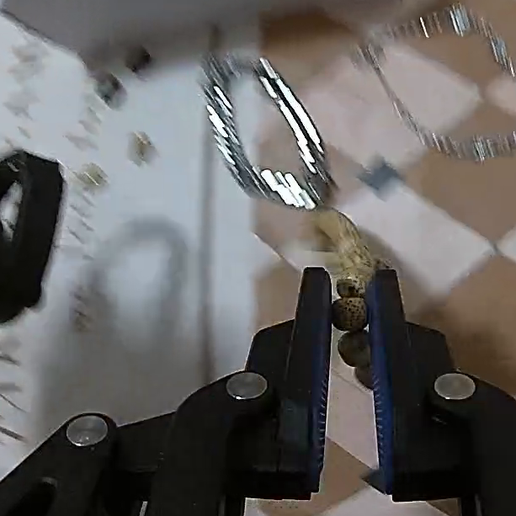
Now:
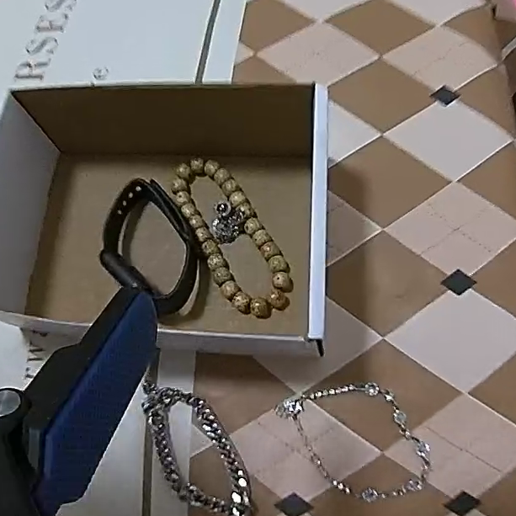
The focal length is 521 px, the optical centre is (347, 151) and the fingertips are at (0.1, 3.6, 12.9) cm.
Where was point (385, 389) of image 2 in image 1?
[478, 15]
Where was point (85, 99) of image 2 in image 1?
out of view
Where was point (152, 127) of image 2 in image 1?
out of view
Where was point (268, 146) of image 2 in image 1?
out of view
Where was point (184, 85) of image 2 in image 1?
out of view
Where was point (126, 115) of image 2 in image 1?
out of view
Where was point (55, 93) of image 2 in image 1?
out of view
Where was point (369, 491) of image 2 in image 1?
[471, 142]
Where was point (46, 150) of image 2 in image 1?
out of view
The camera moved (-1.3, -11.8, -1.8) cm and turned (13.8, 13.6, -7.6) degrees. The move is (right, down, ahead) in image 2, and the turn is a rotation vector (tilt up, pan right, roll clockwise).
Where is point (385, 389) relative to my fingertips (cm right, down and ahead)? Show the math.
In image 1: (478, 15)
Lens distortion: too large to triangulate
Depth: about 24.2 cm
Right of the camera: about 1.9 cm
Down from the camera: about 11.9 cm
From the fingertips = (right, down, depth) - fingertips = (1.9, 11.9, 24.2) - (0.1, 3.6, 12.9) = (1.8, 8.3, 11.3) cm
Is that point where the fingertips would close? no
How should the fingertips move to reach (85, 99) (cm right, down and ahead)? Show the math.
In image 1: out of view, so can't triangulate
Depth: about 25.0 cm
Right of the camera: about -13.9 cm
Down from the camera: about -2.8 cm
From the fingertips = (right, down, depth) - fingertips = (-13.9, -2.8, 25.0) - (0.1, 3.6, 12.9) = (-14.0, -6.4, 12.1) cm
Is that point where the fingertips would close? no
